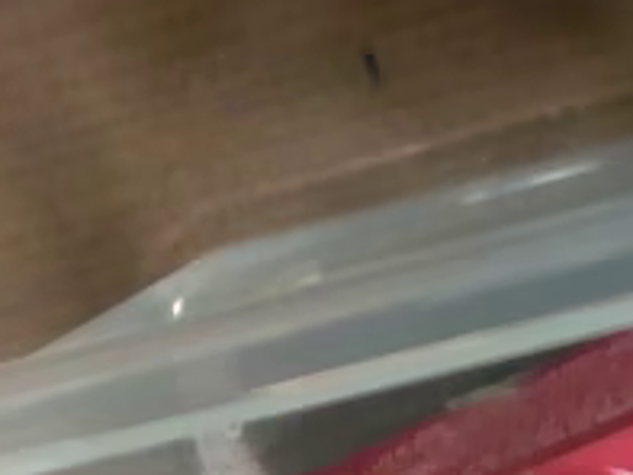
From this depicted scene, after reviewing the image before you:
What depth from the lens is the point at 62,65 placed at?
0.550 ft

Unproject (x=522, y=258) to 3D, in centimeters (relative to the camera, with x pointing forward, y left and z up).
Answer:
(15.3, -3.1, -0.3)

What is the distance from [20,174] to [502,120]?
0.075m

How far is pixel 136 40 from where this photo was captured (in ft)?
0.539

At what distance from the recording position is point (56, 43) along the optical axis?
0.167 meters

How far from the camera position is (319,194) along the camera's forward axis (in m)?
0.163

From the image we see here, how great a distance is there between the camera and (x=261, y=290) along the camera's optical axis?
167 millimetres

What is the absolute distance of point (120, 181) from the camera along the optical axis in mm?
170

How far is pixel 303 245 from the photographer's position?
0.165 meters

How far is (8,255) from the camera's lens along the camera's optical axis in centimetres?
17.7

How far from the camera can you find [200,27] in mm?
161

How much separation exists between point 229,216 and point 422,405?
4.2cm

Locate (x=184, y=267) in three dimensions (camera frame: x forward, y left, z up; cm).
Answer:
(17.0, 1.9, -0.5)

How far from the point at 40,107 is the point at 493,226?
0.233 feet

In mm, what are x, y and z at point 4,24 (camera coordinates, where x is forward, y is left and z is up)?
(168, 45, 32)

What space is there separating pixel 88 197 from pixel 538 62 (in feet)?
0.237

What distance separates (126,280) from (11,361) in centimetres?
2.4
